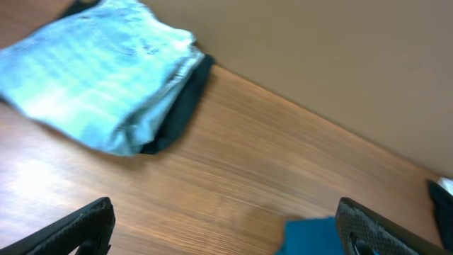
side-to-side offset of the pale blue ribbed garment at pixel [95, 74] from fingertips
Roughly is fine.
Looks like 202 mm left.
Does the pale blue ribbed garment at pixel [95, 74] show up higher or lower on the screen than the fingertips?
The pale blue ribbed garment at pixel [95, 74] is higher in the photo.
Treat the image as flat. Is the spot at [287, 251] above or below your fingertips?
In the image, the spot at [287, 251] is below the fingertips.
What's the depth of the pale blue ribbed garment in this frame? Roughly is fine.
Looks like 352 mm.
